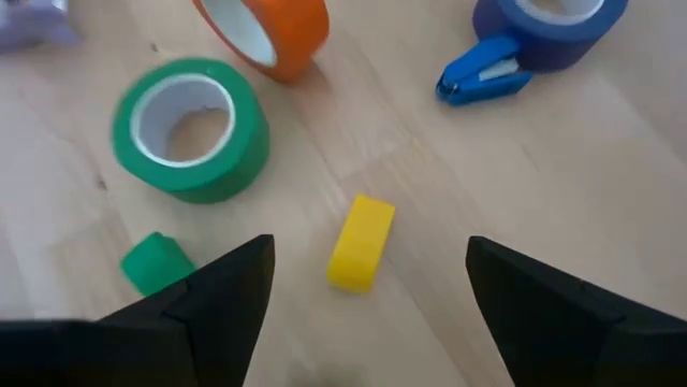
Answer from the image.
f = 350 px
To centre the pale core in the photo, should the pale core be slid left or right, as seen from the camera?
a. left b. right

b

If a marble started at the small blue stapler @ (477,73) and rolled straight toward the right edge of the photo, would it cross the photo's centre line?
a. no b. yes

a

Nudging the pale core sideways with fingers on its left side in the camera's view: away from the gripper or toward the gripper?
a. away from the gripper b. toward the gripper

b

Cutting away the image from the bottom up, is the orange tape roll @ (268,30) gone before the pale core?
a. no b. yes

a

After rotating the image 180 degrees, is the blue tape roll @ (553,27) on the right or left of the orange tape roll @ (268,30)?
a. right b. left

b

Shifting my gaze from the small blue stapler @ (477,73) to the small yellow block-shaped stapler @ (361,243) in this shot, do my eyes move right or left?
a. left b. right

a

